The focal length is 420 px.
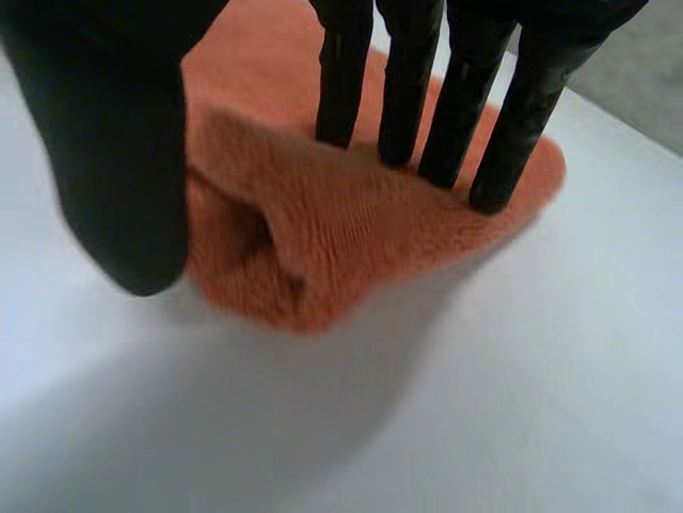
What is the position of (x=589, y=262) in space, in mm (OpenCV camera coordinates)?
(144, 5, 238)

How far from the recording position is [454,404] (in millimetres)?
140

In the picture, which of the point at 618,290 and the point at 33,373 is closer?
the point at 33,373

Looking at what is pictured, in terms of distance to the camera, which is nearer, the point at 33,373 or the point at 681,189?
the point at 33,373

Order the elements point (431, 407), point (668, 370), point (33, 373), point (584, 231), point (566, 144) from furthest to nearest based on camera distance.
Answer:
1. point (566, 144)
2. point (584, 231)
3. point (668, 370)
4. point (431, 407)
5. point (33, 373)

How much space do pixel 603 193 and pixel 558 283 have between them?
0.510ft

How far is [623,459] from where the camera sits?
149mm

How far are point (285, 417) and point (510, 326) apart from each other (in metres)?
0.108

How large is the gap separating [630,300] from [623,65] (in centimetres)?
46.0

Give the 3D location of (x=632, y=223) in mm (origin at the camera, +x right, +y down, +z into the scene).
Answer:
(213, -21, 301)

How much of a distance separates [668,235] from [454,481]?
29.7 cm

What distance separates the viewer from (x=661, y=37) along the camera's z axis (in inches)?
19.86

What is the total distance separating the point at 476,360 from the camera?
0.158m

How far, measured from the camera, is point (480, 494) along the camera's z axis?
123mm

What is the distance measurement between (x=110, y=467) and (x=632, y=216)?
0.356 m

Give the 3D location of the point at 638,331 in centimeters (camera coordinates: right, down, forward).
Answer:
(15.1, 3.9, 20.8)

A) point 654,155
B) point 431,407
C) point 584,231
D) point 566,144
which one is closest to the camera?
point 431,407

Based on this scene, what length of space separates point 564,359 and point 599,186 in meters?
0.214

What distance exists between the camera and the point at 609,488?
5.44 inches

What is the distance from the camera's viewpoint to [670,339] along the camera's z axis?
21.3 centimetres

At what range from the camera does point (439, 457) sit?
0.407 feet

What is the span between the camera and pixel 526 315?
0.187 meters

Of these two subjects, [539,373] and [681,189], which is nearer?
[539,373]
